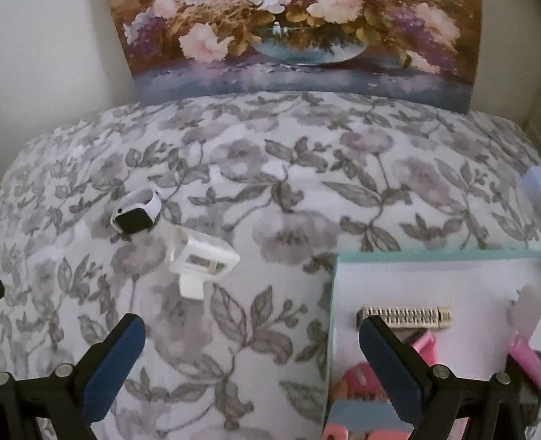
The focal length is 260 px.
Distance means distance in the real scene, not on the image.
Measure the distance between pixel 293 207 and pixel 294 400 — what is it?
169 millimetres

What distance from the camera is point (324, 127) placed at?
311 mm

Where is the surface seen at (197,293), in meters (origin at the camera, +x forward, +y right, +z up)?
(0.196, -0.058, -0.059)

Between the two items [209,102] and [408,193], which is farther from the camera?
[209,102]

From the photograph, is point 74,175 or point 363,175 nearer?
point 363,175

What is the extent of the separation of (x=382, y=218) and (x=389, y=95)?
24.2 cm

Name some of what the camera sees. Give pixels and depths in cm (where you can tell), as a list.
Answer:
- light [539, 186]
- white smartwatch [137, 212]: 23.4 cm
- flower painting [286, 15]
- teal-rimmed tray [337, 303]
- beige comb-like strip [405, 317]: 15.9 cm

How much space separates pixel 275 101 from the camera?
0.36 meters

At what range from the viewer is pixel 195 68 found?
35.7cm

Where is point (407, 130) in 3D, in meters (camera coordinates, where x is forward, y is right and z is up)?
(0.301, 0.186, 0.122)

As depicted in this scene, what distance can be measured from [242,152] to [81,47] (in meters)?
0.47

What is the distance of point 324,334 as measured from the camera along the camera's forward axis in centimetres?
18.1

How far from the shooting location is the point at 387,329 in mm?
88

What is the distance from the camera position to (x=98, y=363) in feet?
0.20

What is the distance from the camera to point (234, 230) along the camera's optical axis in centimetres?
24.0

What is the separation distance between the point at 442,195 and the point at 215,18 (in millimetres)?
382

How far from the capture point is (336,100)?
0.35 m

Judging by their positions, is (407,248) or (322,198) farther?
(322,198)
